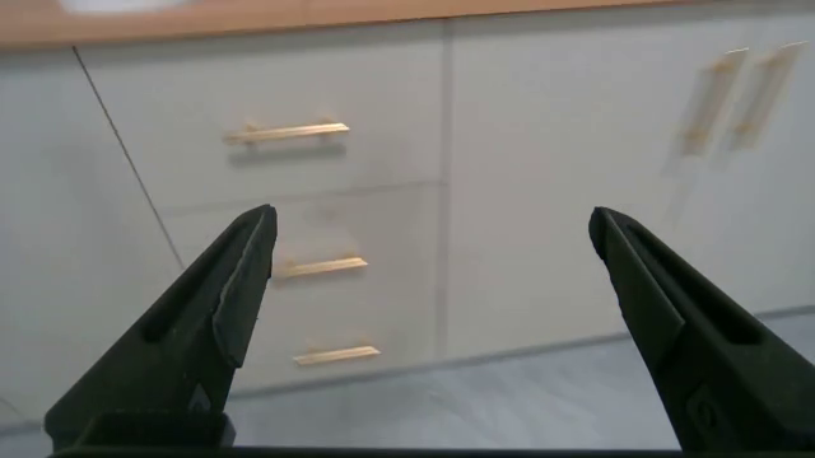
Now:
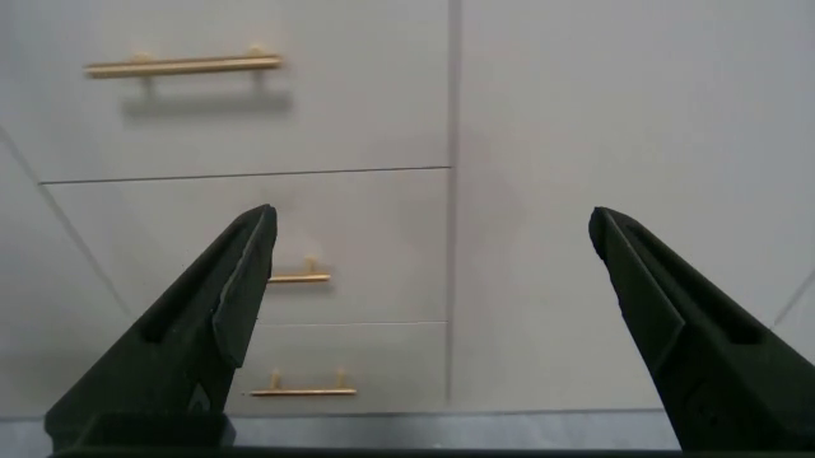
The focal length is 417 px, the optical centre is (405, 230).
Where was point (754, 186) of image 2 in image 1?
[619, 185]
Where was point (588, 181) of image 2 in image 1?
[529, 188]
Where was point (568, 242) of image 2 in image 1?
[519, 227]
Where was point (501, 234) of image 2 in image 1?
[479, 225]
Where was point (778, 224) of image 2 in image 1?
[635, 206]
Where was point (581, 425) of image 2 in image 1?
[535, 363]
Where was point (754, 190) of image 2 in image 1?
[619, 187]
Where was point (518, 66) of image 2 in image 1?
[488, 128]
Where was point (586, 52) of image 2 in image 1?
[523, 120]
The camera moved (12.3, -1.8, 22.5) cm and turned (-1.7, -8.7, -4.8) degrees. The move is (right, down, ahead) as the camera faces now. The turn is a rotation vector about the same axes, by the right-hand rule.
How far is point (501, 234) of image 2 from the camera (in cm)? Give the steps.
Match in image 1: (479, 225)
Lens distortion: small
Without the rotation = (479, 225) rotated by (1.7, 8.7, 4.8) degrees = (547, 221)
Parallax in x = 547 - 501 = 46 px
Pixels from centre = 547 - 405 = 142 px
Depth = (focal length · move right - pixels from centre · move ahead) / parallax = (417 · 12.3 - 142 · 22.5) / 46 = (5129.1 - 3195) / 46 = 1934.1 / 46 = 42.0 cm
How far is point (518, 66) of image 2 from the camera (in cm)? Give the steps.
Match in image 1: (488, 128)
Lens distortion: small
Without the rotation = (488, 128) rotated by (1.7, 8.7, 4.8) degrees = (567, 120)
Parallax in y = 120 - 66 = 54 px
Pixels from centre = 120 - 230 = -110 px
Depth = (focal length · move down - pixels from centre · move ahead) / parallax = (417 · (-1.8) - (-110) · 22.5) / 54 = (-750.6 - (-2475)) / 54 = 1724.4 / 54 = 31.9 cm
